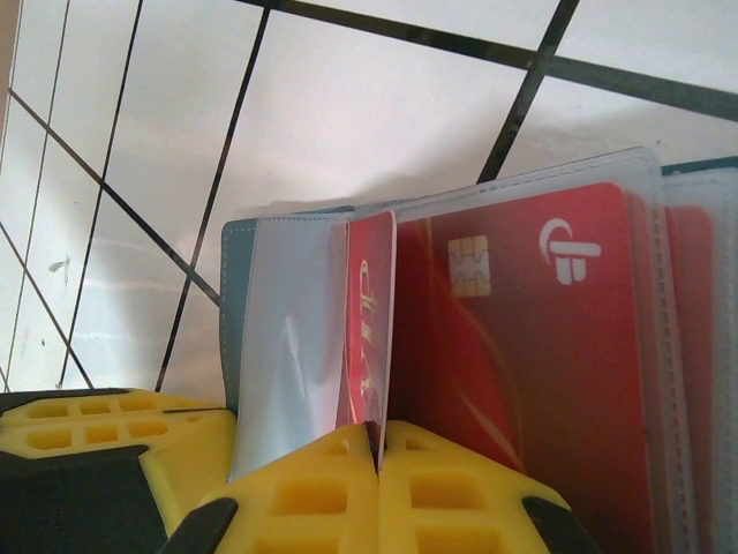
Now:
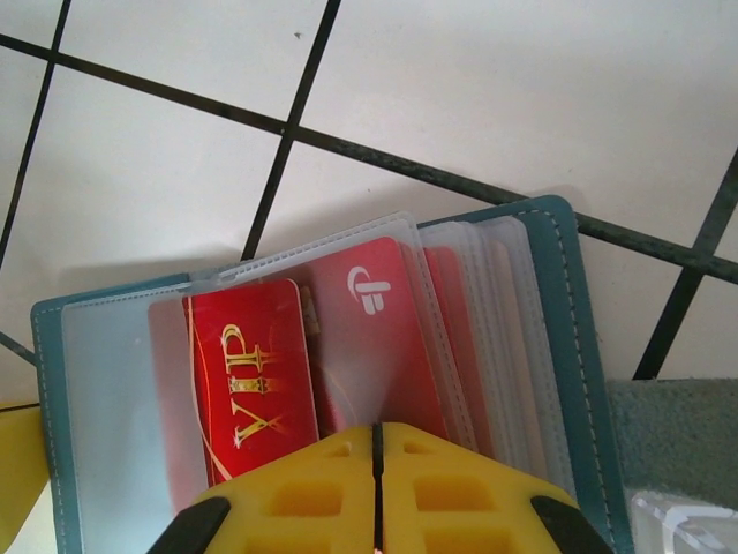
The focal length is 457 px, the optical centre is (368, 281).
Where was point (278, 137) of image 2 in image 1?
[522, 73]
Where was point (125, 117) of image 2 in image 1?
[340, 59]
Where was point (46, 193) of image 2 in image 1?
[258, 143]
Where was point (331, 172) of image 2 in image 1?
[596, 116]
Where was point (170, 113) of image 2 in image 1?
[390, 52]
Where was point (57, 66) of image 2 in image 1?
[274, 11]
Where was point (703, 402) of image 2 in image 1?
out of view
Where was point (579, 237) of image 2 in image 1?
out of view
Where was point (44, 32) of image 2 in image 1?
out of view
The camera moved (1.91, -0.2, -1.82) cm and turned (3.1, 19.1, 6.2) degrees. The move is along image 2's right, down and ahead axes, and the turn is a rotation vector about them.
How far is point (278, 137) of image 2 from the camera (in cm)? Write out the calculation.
Match in image 1: (522, 73)
Lens distortion: small
Corrected for the turn = (522, 73) rotated by (-3.1, -19.1, -6.2) degrees = (343, 104)
Parallax in x = 343 − 278 = 65 px
Pixels from centre = 343 − 368 = -25 px
Depth = (focal length × move right − pixels from centre × move ahead) / parallax = (457 × 1.91 − (-25) × (-1.82)) / 65 = (872.87 − 45.5) / 65 = 827.37 / 65 = 12.7 cm
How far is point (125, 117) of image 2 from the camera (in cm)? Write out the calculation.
Match in image 1: (340, 59)
Lens distortion: small
Corrected for the turn = (340, 59) rotated by (-3.1, -19.1, -6.2) degrees = (156, 84)
Parallax in y = 84 − 117 = -33 px
Pixels from centre = 84 − 281 = -197 px
Depth = (focal length × move down − pixels from centre × move ahead) / parallax = (457 × (-0.2) − (-197) × (-1.82)) / (-33) = (-91.4 − 358.54) / (-33) = -449.94 / (-33) = 13.6 cm
